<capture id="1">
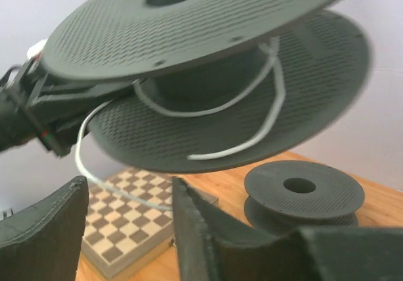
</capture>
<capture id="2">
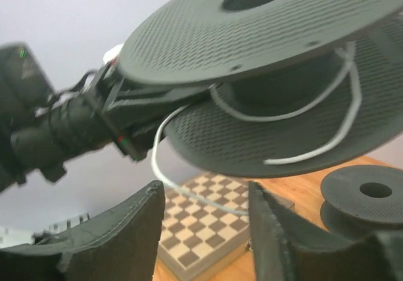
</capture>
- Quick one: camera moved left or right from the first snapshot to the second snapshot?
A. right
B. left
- B.
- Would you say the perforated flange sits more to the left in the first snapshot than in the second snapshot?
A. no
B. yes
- B.
